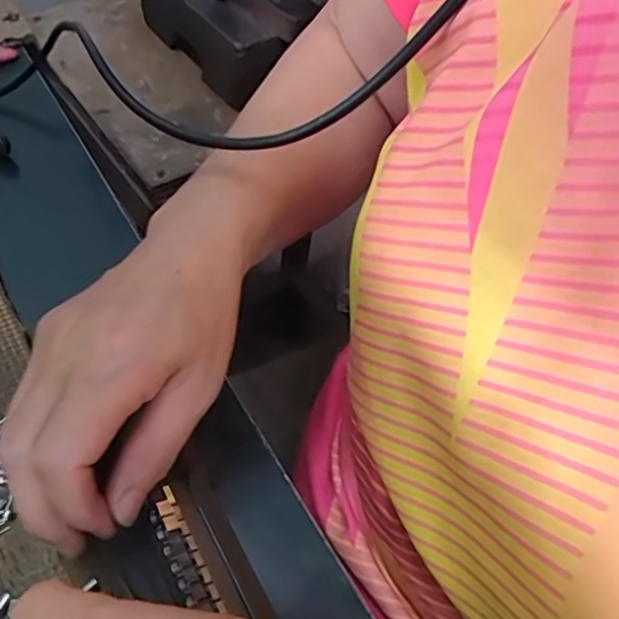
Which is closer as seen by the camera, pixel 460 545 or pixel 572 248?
pixel 572 248

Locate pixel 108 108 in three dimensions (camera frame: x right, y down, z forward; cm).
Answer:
(-16.7, -16.3, 47.6)

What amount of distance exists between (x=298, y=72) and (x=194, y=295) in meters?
0.18

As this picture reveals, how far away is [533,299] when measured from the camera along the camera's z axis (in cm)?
18.5

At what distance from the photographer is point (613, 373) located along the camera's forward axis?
167 mm

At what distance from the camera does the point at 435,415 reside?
206 mm

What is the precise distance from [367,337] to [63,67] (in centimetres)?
43.1

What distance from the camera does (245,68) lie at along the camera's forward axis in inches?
18.18

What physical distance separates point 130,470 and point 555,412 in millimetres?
144

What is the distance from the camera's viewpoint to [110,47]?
0.54 metres

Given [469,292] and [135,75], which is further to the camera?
[135,75]

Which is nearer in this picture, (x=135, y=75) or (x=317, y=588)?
(x=317, y=588)

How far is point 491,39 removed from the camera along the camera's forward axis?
0.657 feet

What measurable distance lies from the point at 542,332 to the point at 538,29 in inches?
3.53

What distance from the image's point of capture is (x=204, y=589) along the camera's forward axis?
0.693 feet

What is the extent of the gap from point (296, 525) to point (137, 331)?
0.393 ft

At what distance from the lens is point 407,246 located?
21.4 cm

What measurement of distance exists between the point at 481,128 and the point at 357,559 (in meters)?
0.21

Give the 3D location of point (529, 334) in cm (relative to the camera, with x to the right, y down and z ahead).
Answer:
(6.5, 0.9, 18.5)

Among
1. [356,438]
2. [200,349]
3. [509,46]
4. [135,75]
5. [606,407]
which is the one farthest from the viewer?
[135,75]

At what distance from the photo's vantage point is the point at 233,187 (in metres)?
0.27

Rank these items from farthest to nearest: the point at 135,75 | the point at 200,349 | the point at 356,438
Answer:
the point at 135,75 → the point at 356,438 → the point at 200,349

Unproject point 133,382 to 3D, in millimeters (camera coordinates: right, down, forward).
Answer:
(-62, 26, 194)
